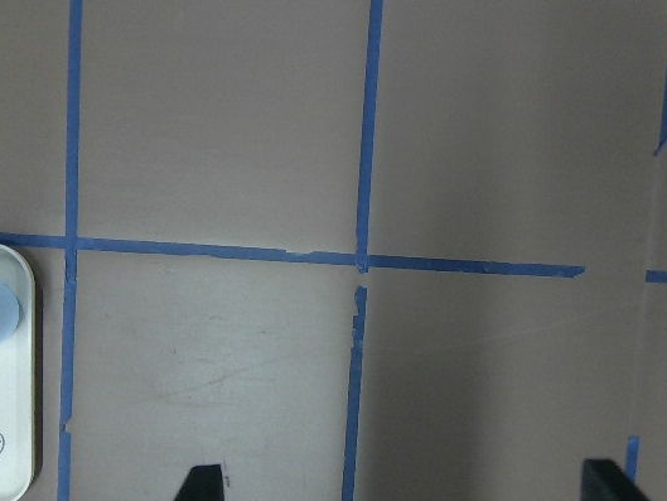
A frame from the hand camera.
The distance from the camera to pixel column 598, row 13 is 19 inches.
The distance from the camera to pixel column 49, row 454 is 20 inches.
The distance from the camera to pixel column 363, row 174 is 19 inches.
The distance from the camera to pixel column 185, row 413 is 20 inches.
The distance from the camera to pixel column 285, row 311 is 19 inches.
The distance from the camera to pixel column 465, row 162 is 19 inches.
